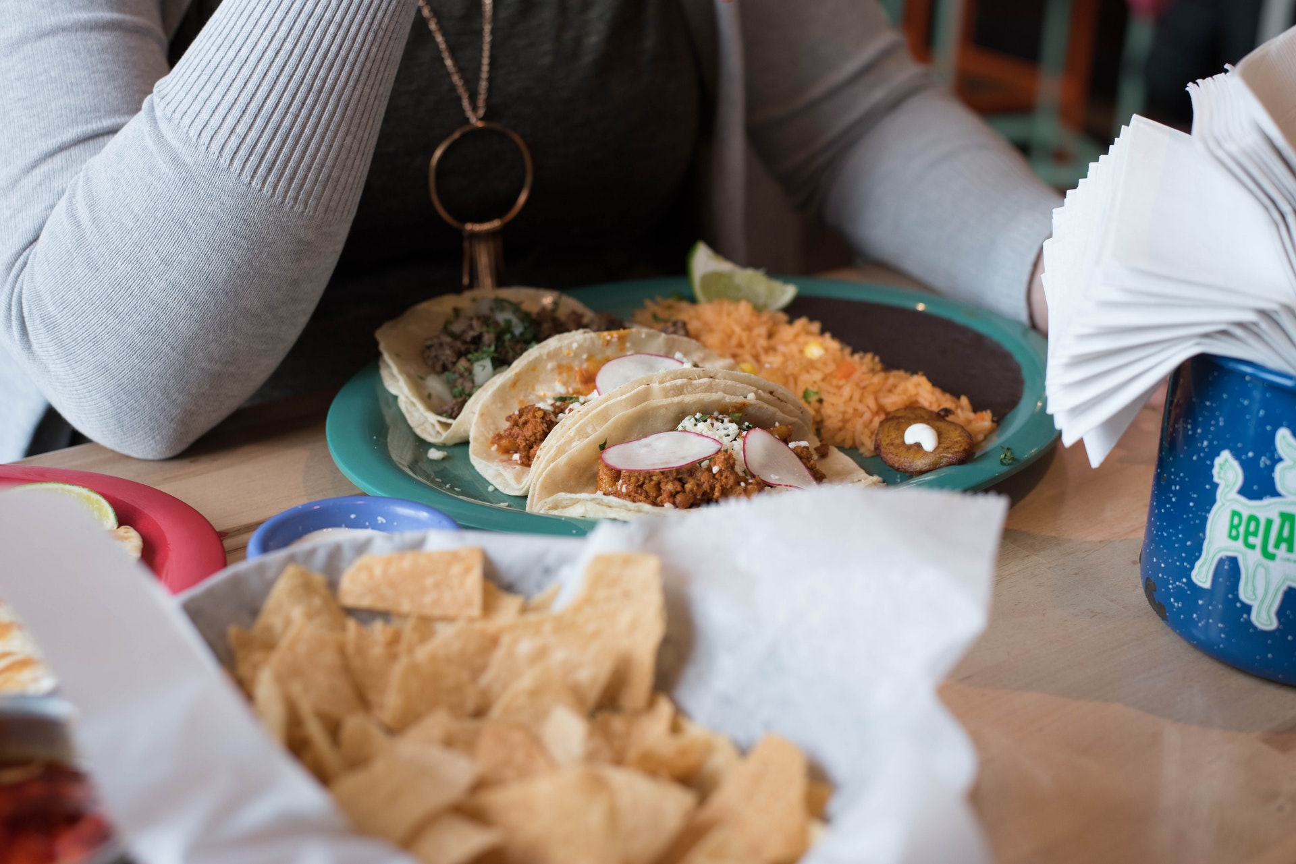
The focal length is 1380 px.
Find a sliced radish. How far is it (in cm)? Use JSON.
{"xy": [660, 452], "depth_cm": 52.0}
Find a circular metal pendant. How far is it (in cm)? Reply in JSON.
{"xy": [520, 195], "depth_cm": 70.8}
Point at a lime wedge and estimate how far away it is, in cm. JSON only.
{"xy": [734, 281], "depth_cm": 70.0}
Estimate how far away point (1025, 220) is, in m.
0.698
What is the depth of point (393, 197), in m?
0.681
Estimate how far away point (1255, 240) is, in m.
0.381
